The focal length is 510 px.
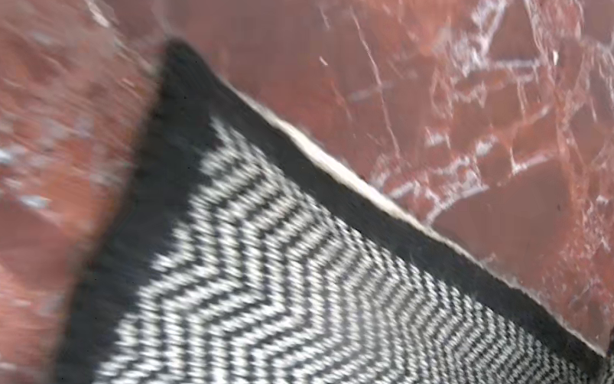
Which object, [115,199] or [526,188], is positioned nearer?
[115,199]

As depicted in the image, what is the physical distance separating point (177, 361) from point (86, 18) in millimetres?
117

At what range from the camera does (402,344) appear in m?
0.239

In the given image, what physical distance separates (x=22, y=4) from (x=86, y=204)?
6.2cm

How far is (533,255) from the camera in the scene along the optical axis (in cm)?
30.2

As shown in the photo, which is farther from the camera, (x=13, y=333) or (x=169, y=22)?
(x=169, y=22)

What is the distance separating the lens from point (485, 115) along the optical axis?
284 millimetres

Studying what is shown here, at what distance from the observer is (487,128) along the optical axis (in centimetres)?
28.5

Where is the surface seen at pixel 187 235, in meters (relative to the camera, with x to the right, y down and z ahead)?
(-0.042, 0.016, 0.195)

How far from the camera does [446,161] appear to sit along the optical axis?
10.64 inches

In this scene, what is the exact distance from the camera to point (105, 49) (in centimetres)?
19.8

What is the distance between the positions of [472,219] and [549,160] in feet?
0.245

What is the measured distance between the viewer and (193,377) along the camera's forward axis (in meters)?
0.197

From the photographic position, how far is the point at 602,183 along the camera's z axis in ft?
1.097

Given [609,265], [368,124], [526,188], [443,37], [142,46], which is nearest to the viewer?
[142,46]

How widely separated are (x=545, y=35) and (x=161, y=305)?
0.263m

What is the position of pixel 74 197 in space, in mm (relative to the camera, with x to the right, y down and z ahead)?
(-78, 3, 191)

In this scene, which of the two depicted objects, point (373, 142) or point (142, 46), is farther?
point (373, 142)

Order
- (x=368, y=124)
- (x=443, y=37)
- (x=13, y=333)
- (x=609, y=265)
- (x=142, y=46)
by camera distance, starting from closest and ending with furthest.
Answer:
(x=13, y=333), (x=142, y=46), (x=368, y=124), (x=443, y=37), (x=609, y=265)

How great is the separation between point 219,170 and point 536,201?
0.204 m

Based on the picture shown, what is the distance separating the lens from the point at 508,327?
10.80 inches

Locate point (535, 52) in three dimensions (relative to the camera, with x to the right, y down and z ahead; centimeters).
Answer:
(14.0, -7.8, 30.5)

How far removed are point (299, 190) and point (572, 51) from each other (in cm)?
21.8
